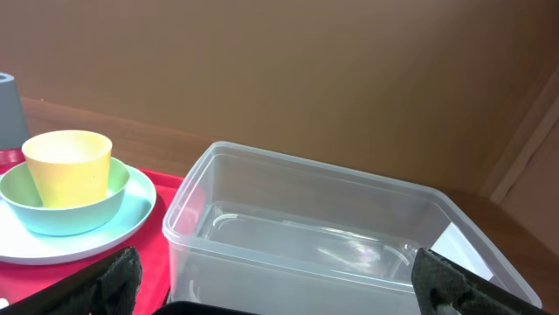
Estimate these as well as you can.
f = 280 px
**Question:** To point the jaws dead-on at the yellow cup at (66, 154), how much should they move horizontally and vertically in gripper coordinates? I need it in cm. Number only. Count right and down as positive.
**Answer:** [-22.9, 5.3]

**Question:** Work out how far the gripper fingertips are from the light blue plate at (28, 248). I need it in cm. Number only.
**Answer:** 30.5

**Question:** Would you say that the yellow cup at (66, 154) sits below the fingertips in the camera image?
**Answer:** no

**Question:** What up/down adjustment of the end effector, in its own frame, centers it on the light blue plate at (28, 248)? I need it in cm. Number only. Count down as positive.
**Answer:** 12.4

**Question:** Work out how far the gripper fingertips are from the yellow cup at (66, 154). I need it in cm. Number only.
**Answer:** 31.1

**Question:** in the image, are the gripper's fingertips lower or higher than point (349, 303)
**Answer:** higher

